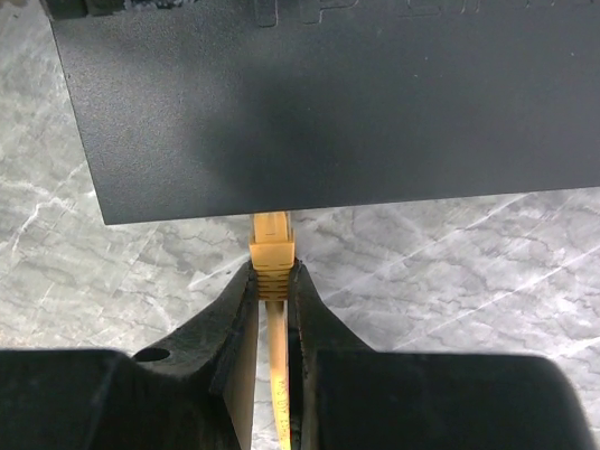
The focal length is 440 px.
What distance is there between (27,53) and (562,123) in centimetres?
14.0

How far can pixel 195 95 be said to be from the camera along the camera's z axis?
0.339ft

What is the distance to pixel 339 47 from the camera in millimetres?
98

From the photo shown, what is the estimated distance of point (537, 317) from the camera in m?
0.168

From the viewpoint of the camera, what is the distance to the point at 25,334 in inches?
6.21

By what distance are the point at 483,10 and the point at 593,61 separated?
1.13 inches

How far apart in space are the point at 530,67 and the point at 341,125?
0.044 m

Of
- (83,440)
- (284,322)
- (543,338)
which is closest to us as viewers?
(83,440)

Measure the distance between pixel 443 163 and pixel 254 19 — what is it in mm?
57

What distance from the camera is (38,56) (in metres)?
0.117

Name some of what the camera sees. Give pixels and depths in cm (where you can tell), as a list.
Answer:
- switch (371, 99): 10.4 cm
- yellow cable (279, 401)

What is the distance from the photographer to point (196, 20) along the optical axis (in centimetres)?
9.5

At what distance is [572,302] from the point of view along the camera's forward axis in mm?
165

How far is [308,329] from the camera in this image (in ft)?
0.289

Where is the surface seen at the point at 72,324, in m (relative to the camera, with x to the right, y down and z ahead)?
(-0.082, 0.036, 0.157)

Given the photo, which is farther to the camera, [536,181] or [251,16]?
[536,181]

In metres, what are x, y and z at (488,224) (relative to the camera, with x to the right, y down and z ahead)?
(0.063, 0.000, 0.148)
